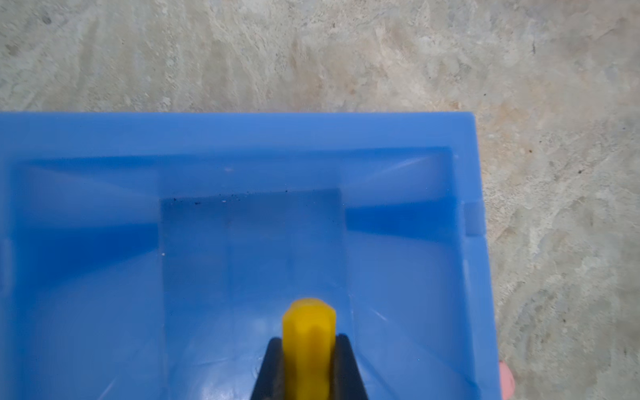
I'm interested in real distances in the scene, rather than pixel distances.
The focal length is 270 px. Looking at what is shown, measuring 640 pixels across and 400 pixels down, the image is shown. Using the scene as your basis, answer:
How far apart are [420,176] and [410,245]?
1.18 inches

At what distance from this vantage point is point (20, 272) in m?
0.065

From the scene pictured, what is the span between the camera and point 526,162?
0.823ft

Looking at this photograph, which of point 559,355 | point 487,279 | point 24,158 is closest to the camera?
point 24,158

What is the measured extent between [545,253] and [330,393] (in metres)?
0.270

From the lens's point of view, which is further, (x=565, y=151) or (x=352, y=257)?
(x=565, y=151)

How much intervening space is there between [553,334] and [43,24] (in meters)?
0.445

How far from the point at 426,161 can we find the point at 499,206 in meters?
0.175

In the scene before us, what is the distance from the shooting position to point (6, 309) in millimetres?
62

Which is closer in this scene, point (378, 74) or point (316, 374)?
point (316, 374)

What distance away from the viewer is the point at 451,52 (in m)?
0.235

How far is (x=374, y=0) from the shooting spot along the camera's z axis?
0.218 meters

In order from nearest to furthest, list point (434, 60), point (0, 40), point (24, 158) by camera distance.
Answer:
point (24, 158) → point (0, 40) → point (434, 60)

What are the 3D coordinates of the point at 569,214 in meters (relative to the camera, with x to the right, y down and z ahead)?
(0.229, 0.012, 0.261)

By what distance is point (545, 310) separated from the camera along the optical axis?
0.249m

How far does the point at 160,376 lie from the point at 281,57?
214mm

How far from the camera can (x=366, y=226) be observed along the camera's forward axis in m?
0.166

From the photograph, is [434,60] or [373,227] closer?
[373,227]

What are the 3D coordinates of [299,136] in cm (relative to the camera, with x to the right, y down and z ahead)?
(-0.7, -1.9, 8.5)

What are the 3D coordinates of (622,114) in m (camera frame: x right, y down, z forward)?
(0.301, -0.080, 0.284)

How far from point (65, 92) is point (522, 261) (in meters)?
0.365

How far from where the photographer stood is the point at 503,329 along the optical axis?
0.778 feet

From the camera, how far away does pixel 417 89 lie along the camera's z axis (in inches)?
8.87
